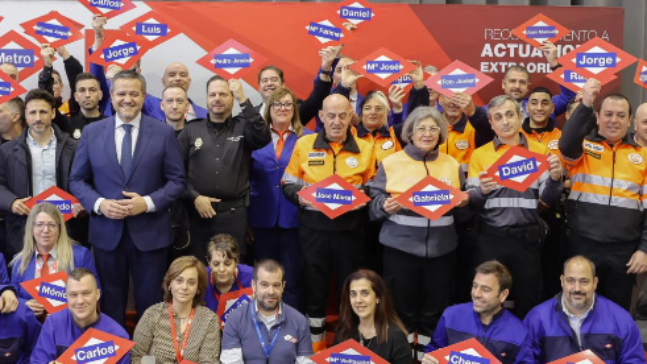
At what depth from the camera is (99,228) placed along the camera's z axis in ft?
14.3

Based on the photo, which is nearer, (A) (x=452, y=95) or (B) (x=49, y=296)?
(B) (x=49, y=296)

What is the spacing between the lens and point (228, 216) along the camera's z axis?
15.2 ft

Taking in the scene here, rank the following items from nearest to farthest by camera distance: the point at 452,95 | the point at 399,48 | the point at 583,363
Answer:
the point at 583,363 < the point at 452,95 < the point at 399,48

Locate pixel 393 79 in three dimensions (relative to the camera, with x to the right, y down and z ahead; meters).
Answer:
(0.41, -0.62, 5.09)

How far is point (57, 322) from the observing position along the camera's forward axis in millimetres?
3767

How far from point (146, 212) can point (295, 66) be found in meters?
2.16

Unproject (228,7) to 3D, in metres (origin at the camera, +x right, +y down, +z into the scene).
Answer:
(-0.70, -1.28, 6.03)

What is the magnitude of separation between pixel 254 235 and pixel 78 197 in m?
1.13

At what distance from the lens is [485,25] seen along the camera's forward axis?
20.7 feet

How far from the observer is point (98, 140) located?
4368 millimetres

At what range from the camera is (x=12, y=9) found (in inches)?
227

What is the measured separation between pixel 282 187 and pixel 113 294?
3.69 feet

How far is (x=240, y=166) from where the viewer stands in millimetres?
4640

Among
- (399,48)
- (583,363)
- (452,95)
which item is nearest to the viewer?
(583,363)

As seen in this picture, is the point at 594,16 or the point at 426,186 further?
the point at 594,16

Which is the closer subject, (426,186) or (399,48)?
(426,186)

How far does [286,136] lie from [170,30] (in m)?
1.56

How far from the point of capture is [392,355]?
3.95 metres

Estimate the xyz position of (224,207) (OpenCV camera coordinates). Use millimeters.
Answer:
(-561, 145, 4628)

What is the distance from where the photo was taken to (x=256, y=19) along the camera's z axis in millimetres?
6048

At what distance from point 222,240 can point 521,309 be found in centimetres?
163

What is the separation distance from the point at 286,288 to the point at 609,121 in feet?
6.46
